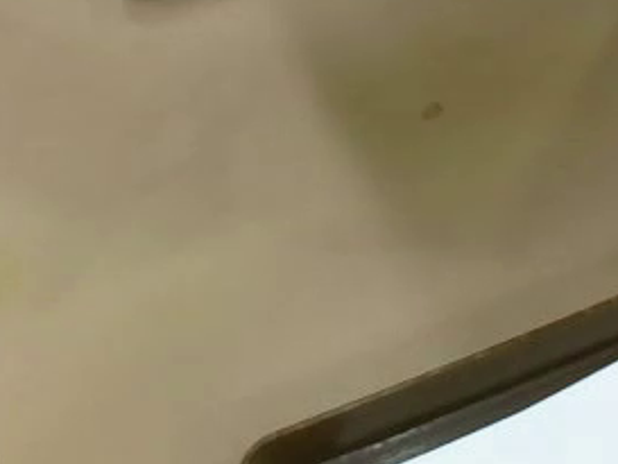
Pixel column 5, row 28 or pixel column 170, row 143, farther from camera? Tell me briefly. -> Pixel column 5, row 28 is further.
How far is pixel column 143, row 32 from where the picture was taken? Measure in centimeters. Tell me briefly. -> Its depth is about 64.9 cm.
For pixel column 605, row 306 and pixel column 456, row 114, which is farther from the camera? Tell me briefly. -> I'd go with pixel column 456, row 114.
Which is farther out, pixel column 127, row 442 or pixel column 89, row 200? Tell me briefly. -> Pixel column 89, row 200 lies farther out.
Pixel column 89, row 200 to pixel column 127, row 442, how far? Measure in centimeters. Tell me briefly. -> I'd say 18.5 cm.
